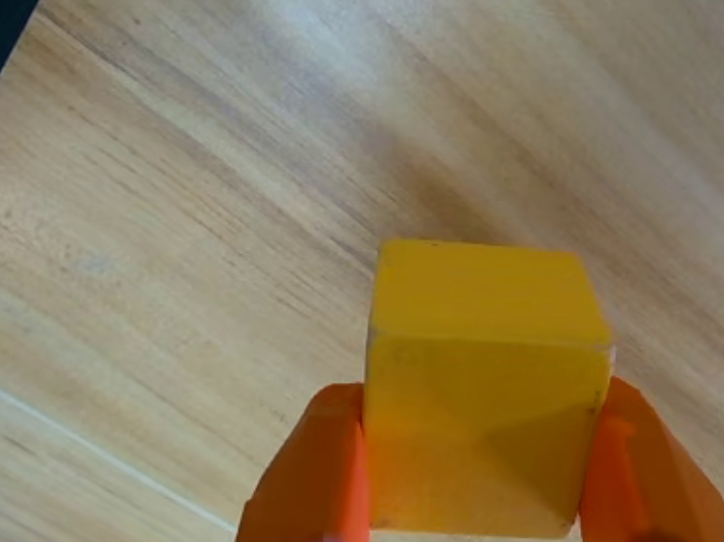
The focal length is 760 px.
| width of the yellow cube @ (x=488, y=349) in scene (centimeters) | 3.8 |
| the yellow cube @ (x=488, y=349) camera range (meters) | 0.118 |
